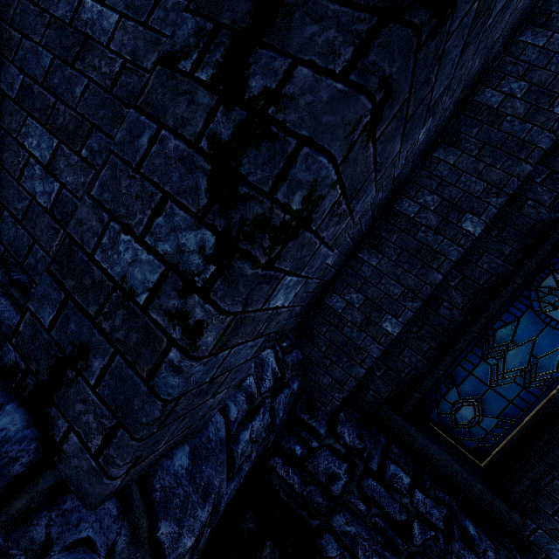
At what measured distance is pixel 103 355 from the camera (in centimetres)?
102

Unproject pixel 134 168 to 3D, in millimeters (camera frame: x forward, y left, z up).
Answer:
(1014, 524, 404)

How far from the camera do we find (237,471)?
2109mm

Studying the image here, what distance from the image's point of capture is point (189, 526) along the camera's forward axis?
4.47 ft

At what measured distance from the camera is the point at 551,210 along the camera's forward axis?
3227 mm

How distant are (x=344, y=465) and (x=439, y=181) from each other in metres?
3.64

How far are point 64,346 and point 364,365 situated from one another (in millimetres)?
3237

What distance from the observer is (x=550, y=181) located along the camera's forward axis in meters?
3.24

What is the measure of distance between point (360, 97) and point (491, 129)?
3.53 meters

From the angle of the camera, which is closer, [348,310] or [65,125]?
[65,125]

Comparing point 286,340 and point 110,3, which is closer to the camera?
point 110,3

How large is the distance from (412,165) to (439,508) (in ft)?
13.5

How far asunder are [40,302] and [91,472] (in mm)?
689

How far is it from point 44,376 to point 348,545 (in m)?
3.67

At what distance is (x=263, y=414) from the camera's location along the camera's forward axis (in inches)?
99.5

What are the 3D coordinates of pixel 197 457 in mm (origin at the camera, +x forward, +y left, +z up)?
(1527, 446, -971)

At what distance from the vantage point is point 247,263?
2.78 ft

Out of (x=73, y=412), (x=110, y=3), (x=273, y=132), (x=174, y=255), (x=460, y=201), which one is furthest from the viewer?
(x=460, y=201)

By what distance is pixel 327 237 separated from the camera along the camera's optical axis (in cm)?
124

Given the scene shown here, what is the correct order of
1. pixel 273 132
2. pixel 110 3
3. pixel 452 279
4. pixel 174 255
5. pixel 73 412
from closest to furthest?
1. pixel 273 132
2. pixel 174 255
3. pixel 73 412
4. pixel 110 3
5. pixel 452 279

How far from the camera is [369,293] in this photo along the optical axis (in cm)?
358

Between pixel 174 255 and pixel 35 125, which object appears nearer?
pixel 174 255

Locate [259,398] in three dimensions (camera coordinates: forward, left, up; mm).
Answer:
(2520, 177, -1075)
